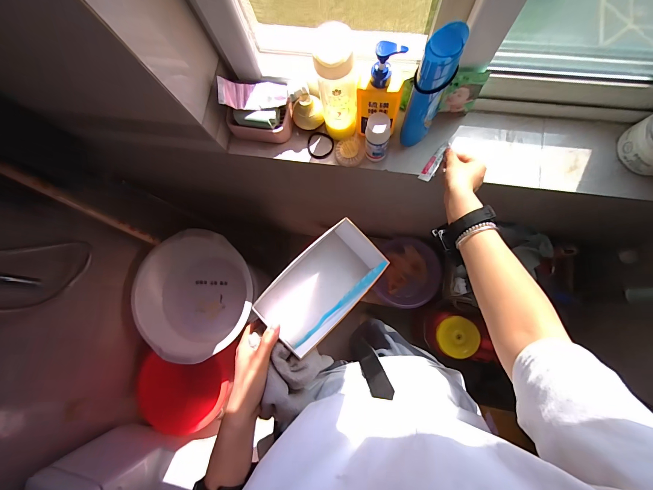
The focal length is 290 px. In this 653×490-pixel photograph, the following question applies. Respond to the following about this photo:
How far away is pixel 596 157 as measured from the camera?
52.6 cm

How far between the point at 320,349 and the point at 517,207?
866 mm

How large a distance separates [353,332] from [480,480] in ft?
3.642

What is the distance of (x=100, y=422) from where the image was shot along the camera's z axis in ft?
3.216

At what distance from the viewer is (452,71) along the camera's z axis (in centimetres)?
39.6

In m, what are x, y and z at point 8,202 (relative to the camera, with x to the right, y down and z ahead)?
(-0.739, -0.098, 0.682)

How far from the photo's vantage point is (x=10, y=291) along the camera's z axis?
2.081 feet

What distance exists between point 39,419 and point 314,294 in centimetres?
94.0

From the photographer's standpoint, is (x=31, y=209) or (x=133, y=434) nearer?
(x=31, y=209)

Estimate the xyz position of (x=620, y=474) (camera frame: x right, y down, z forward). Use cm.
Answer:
(16.8, 13.1, 16.8)

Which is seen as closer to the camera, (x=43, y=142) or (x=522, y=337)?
(x=522, y=337)

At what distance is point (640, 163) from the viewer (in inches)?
19.35

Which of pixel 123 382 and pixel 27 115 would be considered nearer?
pixel 27 115

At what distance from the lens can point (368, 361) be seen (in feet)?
1.564

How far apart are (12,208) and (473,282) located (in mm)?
992

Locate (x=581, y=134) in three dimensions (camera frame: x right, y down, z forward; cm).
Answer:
(46.5, -20.2, 53.5)

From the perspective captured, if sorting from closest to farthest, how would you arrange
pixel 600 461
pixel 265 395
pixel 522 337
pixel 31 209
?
pixel 600 461 < pixel 522 337 < pixel 265 395 < pixel 31 209

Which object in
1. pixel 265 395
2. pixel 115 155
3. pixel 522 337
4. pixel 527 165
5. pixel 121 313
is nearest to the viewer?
pixel 522 337

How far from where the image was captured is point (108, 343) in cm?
98.5

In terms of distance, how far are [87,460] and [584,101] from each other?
1565 mm

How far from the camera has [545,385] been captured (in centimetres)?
24.4

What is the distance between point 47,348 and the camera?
800 mm

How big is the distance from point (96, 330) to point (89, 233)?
0.314 m
